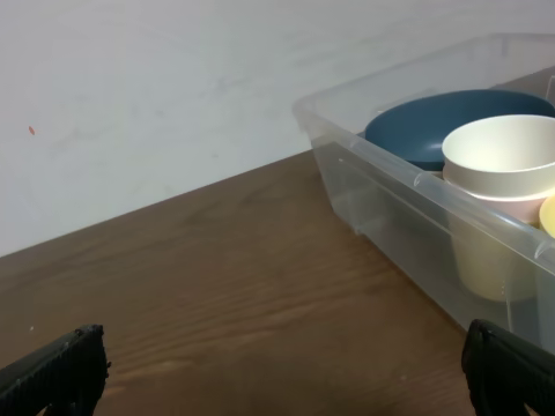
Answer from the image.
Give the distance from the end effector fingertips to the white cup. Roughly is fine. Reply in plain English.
That's about 24 cm.

